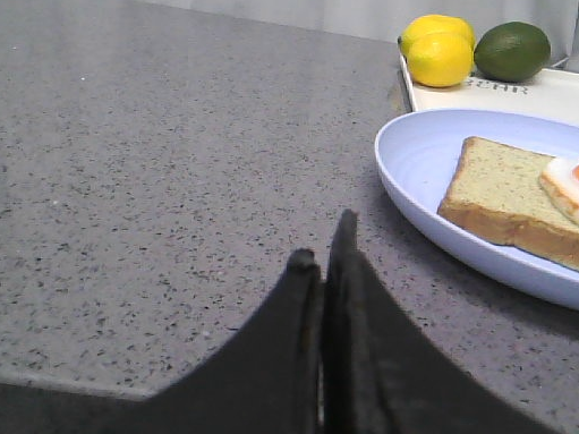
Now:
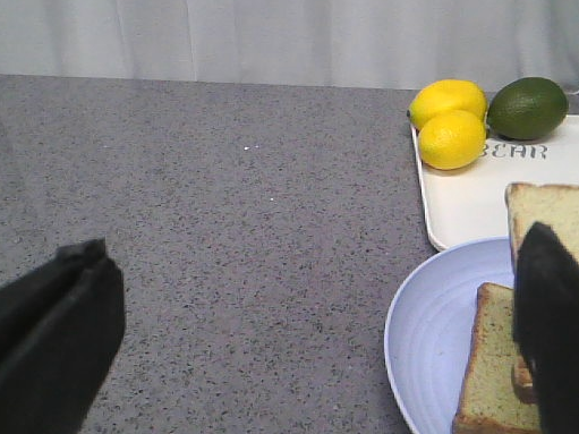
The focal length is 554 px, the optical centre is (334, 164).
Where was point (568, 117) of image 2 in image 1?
[548, 70]
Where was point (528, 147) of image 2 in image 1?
[510, 86]
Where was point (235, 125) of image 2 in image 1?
[226, 40]
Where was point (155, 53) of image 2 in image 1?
out of view
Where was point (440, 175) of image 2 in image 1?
[427, 90]
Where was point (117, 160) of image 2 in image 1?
[105, 42]
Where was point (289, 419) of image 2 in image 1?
[272, 205]
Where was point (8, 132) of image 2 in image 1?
out of view
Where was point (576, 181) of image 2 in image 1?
[555, 110]
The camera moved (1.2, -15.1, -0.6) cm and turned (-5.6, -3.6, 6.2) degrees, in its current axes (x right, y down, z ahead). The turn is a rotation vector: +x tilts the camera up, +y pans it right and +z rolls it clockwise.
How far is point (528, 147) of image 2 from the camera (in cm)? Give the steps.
Same point in image 1: (510, 86)
Lens distortion: small
Without the rotation = (510, 86) rotated by (5.6, 3.6, -6.2) degrees = (540, 6)
Disparity in y = 6 - 147 = -141 px
Pixels from centre = 6 - 164 = -158 px
Depth = (focal length * move down - pixels from centre * move ahead) / disparity = (554 * (-15.1) - (-158) * (-0.6)) / (-141) = (-8365.4 - 94.8) / (-141) = -8460.2 / (-141) = 60.0 cm
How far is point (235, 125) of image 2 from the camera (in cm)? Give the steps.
Same point in image 1: (226, 40)
Lens distortion: small
Without the rotation = (226, 40) rotated by (5.6, 3.6, -6.2) degrees = (244, -6)
Disparity in y = -6 - 125 = -131 px
Pixels from centre = -6 - 164 = -170 px
Depth = (focal length * move down - pixels from centre * move ahead) / disparity = (554 * (-15.1) - (-170) * (-0.6)) / (-131) = (-8365.4 - 102) / (-131) = -8467.4 / (-131) = 64.6 cm
